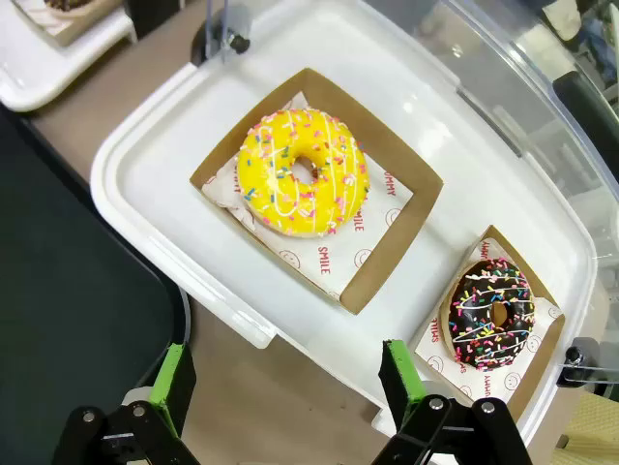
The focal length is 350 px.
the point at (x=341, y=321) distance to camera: 25.2 centimeters
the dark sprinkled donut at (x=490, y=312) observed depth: 24.6 centimeters
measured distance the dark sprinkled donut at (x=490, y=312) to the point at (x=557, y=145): 19.4 centimeters
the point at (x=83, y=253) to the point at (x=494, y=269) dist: 31.4 centimeters
